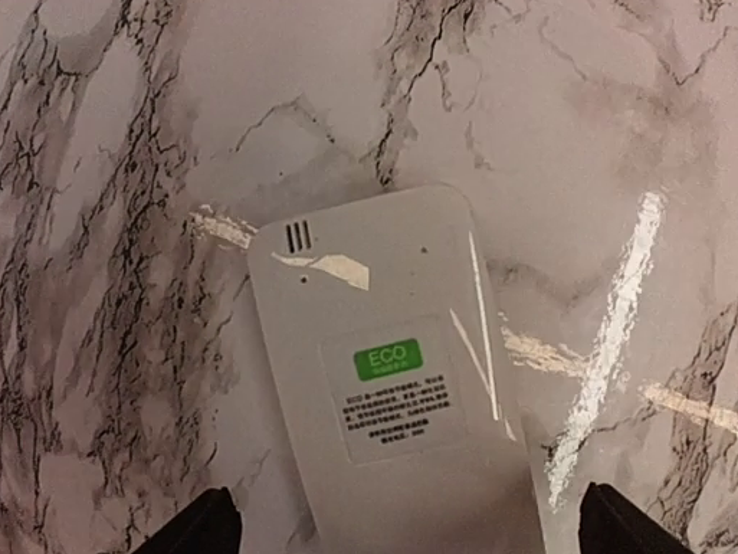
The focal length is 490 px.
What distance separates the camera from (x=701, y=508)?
11.4 centimetres

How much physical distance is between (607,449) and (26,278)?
190mm

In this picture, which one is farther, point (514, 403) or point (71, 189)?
point (71, 189)

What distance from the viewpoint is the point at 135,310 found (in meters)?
0.13

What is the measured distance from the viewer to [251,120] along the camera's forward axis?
132mm

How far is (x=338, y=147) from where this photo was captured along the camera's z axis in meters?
0.13

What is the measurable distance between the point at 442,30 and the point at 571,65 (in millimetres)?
40

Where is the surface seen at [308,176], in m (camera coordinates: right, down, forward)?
(-0.017, -0.027, 0.130)

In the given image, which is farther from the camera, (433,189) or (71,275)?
(71,275)

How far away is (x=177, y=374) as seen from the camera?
0.429ft

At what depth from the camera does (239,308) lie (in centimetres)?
13.0

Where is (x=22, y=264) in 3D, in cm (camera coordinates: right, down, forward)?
(-11.9, -0.4, 13.8)

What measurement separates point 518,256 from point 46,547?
0.19m

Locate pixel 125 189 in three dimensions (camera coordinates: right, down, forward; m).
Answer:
(-0.075, -0.026, 0.135)

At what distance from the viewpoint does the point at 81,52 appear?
5.52 inches

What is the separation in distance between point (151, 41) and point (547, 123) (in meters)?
0.13

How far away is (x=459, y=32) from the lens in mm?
128

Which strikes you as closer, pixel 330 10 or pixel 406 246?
pixel 406 246

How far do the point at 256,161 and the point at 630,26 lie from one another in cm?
12.3

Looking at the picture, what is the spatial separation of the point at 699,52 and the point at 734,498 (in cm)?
14.6

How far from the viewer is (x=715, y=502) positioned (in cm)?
11.4
